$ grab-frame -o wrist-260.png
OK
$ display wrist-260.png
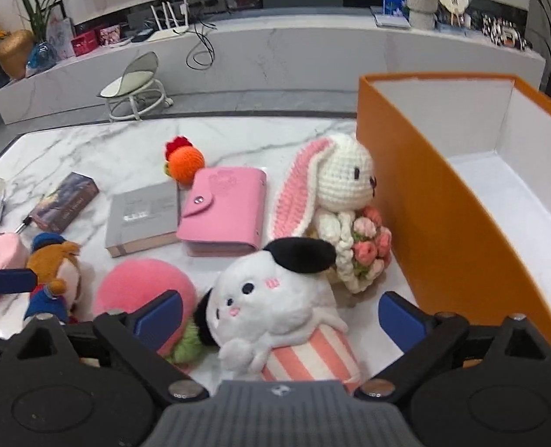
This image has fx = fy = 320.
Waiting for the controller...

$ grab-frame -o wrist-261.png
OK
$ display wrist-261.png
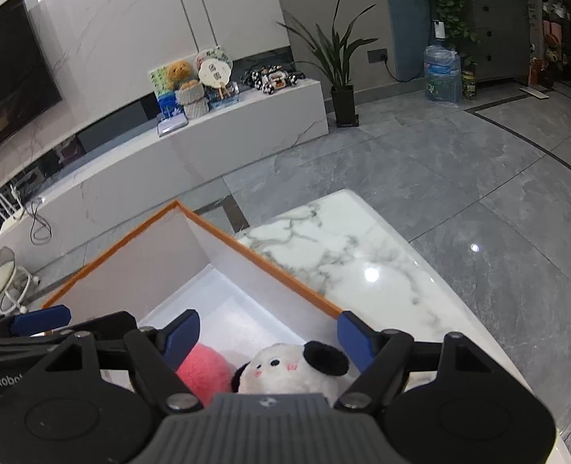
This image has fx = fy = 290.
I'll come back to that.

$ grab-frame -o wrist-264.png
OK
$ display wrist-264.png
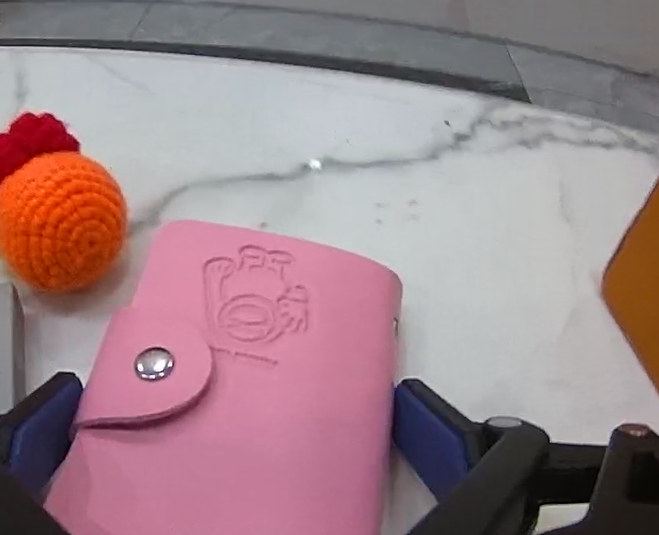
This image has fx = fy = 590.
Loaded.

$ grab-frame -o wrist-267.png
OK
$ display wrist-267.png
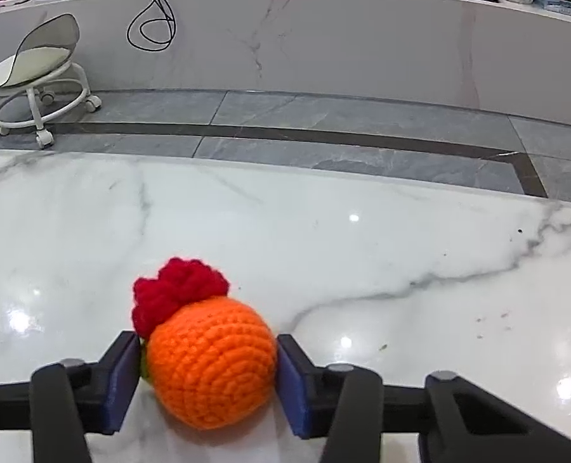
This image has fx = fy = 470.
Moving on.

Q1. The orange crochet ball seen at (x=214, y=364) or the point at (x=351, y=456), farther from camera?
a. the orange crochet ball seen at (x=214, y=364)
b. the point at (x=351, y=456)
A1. a. the orange crochet ball seen at (x=214, y=364)

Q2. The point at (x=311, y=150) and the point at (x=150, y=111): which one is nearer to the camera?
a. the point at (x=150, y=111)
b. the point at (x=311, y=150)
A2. b. the point at (x=311, y=150)

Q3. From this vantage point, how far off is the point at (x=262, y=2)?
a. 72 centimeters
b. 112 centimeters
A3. b. 112 centimeters

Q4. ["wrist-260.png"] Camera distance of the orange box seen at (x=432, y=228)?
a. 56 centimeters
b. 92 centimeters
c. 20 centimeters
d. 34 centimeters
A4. c. 20 centimeters

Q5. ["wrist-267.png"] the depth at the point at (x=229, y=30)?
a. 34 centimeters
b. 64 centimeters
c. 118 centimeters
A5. c. 118 centimeters

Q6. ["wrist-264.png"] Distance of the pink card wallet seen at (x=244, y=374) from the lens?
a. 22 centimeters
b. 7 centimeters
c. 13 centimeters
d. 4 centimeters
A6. c. 13 centimeters

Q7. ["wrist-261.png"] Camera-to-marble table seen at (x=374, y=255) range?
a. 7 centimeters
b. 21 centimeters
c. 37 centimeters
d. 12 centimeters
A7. c. 37 centimeters

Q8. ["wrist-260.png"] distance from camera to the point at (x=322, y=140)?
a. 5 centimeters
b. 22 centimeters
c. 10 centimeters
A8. b. 22 centimeters

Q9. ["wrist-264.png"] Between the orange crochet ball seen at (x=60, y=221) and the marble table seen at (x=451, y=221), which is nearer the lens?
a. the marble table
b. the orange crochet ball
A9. b. the orange crochet ball

